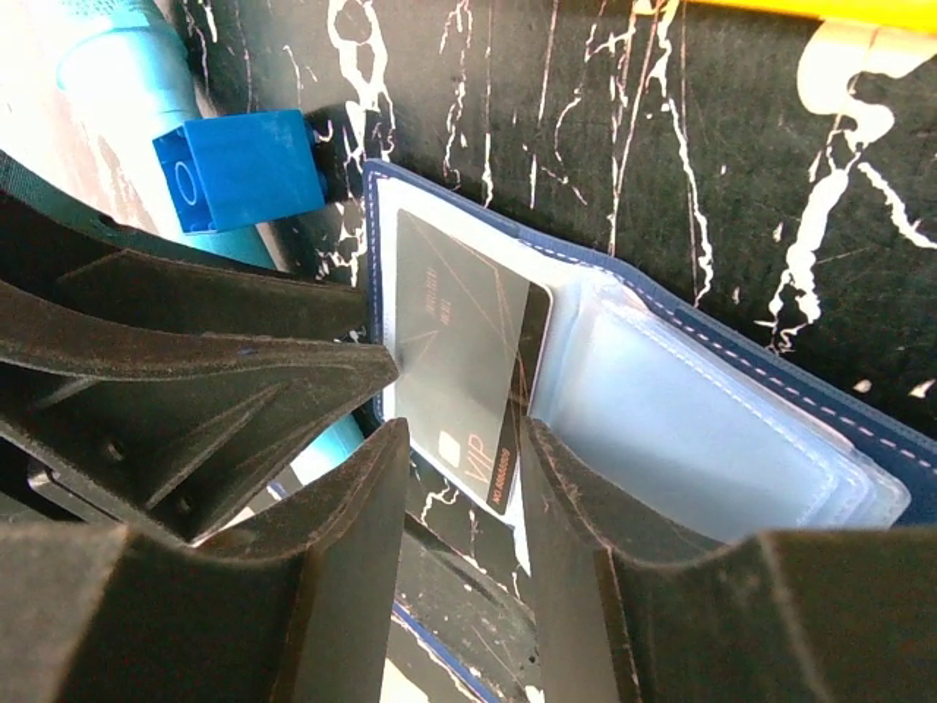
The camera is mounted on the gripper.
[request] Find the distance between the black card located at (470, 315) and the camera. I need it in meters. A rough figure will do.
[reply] 0.15 m
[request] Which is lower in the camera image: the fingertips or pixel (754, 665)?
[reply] pixel (754, 665)
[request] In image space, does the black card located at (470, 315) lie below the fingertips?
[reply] no
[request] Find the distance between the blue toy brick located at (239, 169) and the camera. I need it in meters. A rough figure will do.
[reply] 0.17 m
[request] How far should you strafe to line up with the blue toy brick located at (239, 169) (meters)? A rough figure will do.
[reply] 0.07 m to the left
